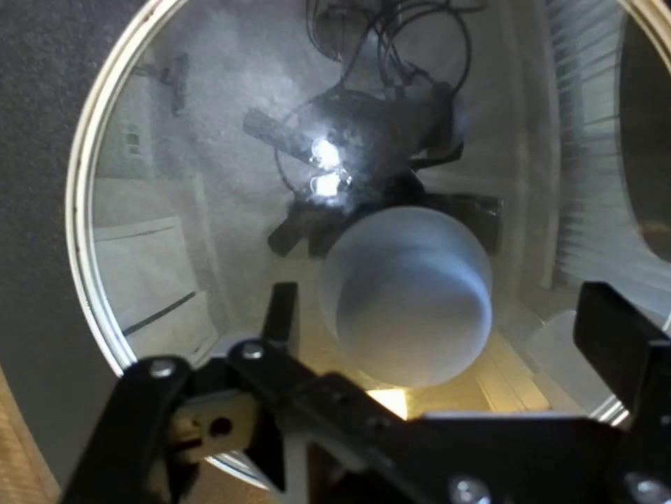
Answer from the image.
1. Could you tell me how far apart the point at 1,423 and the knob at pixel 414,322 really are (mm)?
About 1406 mm.
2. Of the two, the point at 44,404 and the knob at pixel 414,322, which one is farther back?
The point at 44,404.
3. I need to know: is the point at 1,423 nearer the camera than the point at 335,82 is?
No.
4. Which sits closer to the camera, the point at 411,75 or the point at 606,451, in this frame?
The point at 606,451.
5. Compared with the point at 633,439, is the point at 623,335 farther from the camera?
Yes.
